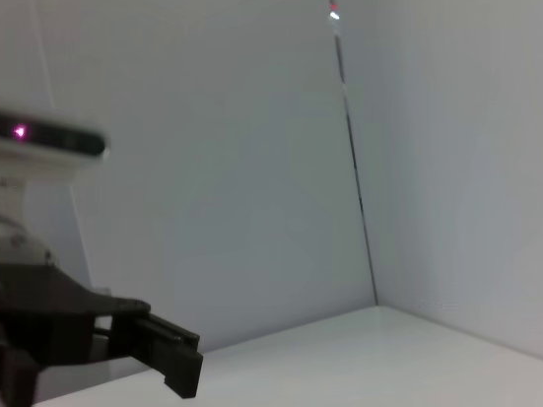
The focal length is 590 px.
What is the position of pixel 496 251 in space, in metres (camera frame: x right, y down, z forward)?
(0.244, 0.052, 0.649)

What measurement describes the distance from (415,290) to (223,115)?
0.36 meters

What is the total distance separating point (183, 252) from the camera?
0.84 metres

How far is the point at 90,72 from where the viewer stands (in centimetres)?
79.7

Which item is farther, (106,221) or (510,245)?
(106,221)

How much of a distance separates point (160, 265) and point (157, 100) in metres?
0.23

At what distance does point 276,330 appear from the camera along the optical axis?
0.88 metres

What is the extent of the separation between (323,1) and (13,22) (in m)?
0.44

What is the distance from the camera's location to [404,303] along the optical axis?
2.790ft

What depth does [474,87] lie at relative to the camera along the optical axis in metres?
0.65

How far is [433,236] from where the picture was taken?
75.8cm

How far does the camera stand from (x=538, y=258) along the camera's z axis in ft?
1.94

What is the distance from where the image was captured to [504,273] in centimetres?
64.3

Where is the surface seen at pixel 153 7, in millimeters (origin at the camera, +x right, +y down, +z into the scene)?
(-162, -269, 823)

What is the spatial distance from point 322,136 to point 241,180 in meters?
0.15

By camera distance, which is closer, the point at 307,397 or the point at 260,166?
the point at 307,397

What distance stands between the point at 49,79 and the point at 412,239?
52.2 cm

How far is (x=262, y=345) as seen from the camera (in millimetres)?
811

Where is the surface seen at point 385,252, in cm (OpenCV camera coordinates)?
(16.9, 7.3, 88.2)

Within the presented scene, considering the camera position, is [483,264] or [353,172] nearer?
[483,264]

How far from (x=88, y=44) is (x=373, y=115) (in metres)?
0.40
